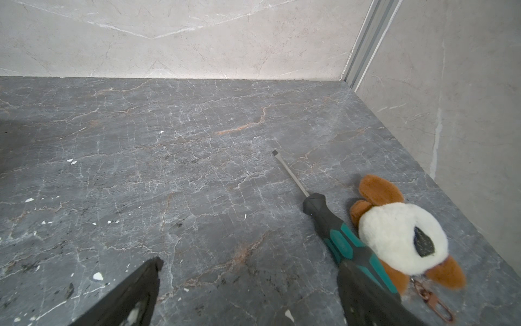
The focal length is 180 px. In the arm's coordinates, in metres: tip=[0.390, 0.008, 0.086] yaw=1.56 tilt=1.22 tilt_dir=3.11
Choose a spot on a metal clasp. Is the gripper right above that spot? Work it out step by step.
Metal clasp: at (431, 299)
Where the gripper would land: (248, 298)
Offset right in the image ≈ 0.162 m
Offset up in the image ≈ 0.003 m
Image right, in the arm's axes = (cos(yaw), sin(yaw)) = (cos(1.56), sin(1.56)) = (0.011, 1.000)
Image up, in the arm's axes = (-sin(yaw), cos(yaw)) = (-1.000, 0.011)
Move = offset right · image right + offset up · image up = 0.162 · (0.011, 1.000) + 0.003 · (-1.000, 0.011) = (-0.001, 0.162) m
Target = tip + move = (0.390, 0.008) + (-0.001, 0.162) = (0.389, 0.170) m
Length of the move = √((-0.001)² + 0.162²) = 0.162 m
Lined up (within 0.02 m)? 0.162 ≥ 0.02, so no
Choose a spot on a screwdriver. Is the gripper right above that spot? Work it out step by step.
Screwdriver: at (346, 247)
Where the gripper would land: (248, 298)
Offset right in the image ≈ 0.084 m
Offset up in the image ≈ 0.033 m
Image right, in the arm's axes = (cos(yaw), sin(yaw)) = (cos(1.56), sin(1.56)) = (0.011, 1.000)
Image up, in the arm's axes = (-sin(yaw), cos(yaw)) = (-1.000, 0.011)
Move = offset right · image right + offset up · image up = 0.084 · (0.011, 1.000) + 0.033 · (-1.000, 0.011) = (-0.032, 0.084) m
Target = tip + move = (0.390, 0.008) + (-0.032, 0.084) = (0.358, 0.092) m
Length of the move = √((-0.032)² + 0.084²) = 0.090 m
Lined up (within 0.02 m)? 0.090 ≥ 0.02, so no
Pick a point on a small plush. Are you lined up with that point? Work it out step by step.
Small plush: at (402, 232)
Where the gripper would land: (248, 298)
Offset right in the image ≈ 0.134 m
Offset up in the image ≈ 0.042 m
Image right, in the arm's axes = (cos(yaw), sin(yaw)) = (cos(1.56), sin(1.56)) = (0.011, 1.000)
Image up, in the arm's axes = (-sin(yaw), cos(yaw)) = (-1.000, 0.011)
Move = offset right · image right + offset up · image up = 0.134 · (0.011, 1.000) + 0.042 · (-1.000, 0.011) = (-0.041, 0.134) m
Target = tip + move = (0.390, 0.008) + (-0.041, 0.134) = (0.349, 0.142) m
Length of the move = √((-0.041)² + 0.134²) = 0.140 m
Lined up (within 0.02 m)? 0.140 ≥ 0.02, so no
